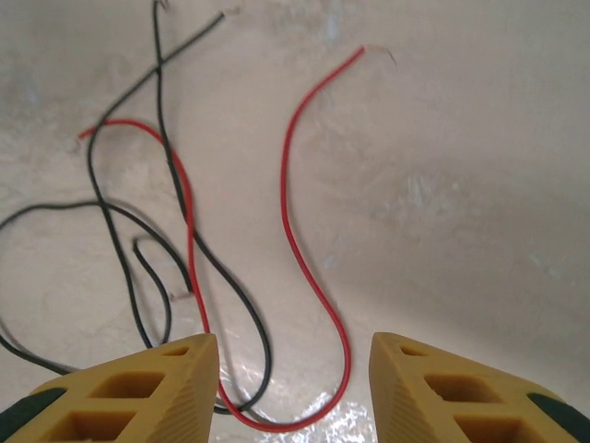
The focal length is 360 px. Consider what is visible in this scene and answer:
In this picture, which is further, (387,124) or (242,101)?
(242,101)

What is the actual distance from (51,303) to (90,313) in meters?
0.033

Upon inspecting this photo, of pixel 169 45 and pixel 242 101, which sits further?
pixel 169 45

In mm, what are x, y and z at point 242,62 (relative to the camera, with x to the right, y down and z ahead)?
(-31, -96, 221)

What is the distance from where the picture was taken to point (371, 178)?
192mm

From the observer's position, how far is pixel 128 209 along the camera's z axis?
231 millimetres

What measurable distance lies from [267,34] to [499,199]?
0.526ft

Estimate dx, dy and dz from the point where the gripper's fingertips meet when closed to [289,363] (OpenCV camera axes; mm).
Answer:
(-3, 42, 98)

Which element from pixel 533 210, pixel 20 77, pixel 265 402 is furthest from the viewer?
pixel 20 77

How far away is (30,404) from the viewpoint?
0.197 ft

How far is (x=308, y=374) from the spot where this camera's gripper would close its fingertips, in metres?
0.105

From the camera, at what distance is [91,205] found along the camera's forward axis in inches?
9.40

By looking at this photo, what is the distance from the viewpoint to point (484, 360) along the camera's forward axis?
0.550 ft

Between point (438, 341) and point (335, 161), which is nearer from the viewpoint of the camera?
point (438, 341)

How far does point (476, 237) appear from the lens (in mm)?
175

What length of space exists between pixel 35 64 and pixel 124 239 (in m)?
0.160

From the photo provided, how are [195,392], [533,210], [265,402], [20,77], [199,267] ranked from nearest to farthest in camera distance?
[195,392]
[533,210]
[265,402]
[199,267]
[20,77]

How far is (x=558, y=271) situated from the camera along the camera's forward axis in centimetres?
16.4

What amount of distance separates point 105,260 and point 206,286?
7.4 cm

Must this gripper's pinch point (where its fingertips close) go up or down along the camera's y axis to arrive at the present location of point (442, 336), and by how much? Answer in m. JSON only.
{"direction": "down", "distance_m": 0.022}

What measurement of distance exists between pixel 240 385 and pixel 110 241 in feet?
0.399

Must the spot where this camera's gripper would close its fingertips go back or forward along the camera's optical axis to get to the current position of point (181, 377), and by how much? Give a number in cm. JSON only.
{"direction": "back", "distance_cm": 2.4}

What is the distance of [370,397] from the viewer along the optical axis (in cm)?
17.9

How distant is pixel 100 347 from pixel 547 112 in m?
0.279

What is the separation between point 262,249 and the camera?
0.203m

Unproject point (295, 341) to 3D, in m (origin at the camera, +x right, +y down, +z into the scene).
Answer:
(0.001, 0.065, 0.192)

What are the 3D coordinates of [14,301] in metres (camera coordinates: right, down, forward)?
(-0.191, 0.056, 0.247)
